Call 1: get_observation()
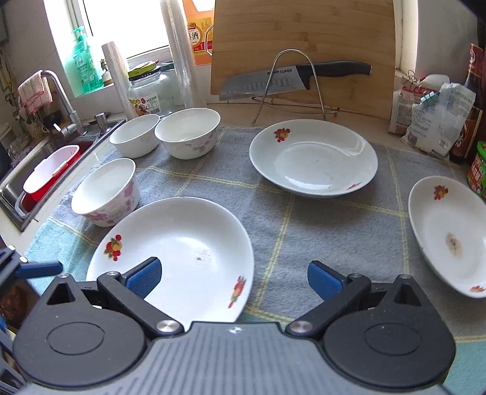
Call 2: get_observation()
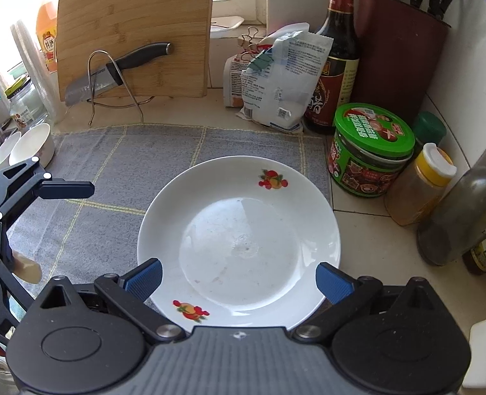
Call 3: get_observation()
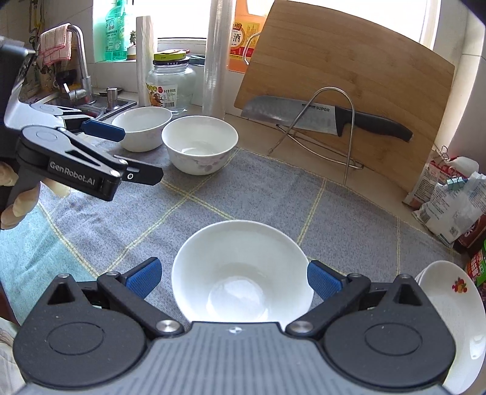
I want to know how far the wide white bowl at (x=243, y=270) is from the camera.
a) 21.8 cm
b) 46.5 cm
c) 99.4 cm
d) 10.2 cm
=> a
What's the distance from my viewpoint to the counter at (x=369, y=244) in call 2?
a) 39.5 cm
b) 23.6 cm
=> b
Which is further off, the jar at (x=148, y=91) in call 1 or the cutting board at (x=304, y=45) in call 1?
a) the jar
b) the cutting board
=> a
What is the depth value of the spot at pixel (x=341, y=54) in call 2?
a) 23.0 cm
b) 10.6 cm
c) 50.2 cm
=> a
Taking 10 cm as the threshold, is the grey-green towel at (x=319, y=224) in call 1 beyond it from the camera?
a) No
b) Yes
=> b
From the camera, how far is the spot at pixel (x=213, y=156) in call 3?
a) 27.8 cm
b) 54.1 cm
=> a
